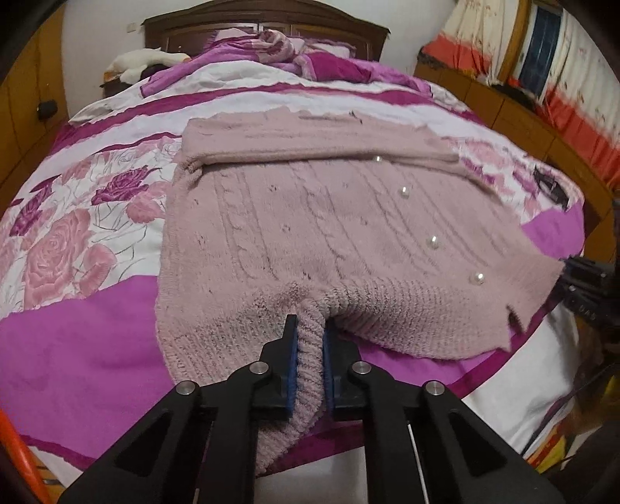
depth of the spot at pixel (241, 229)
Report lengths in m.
The depth is 0.176 m.
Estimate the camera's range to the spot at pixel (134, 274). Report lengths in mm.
Depth: 133 mm.
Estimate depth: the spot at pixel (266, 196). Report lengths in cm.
Its depth is about 20.3 cm.
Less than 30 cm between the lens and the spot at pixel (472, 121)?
Nope.
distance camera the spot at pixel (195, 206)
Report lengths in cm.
I'd say 18.6 cm.
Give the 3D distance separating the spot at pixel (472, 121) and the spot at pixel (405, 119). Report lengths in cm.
Estimated: 48.3 cm.
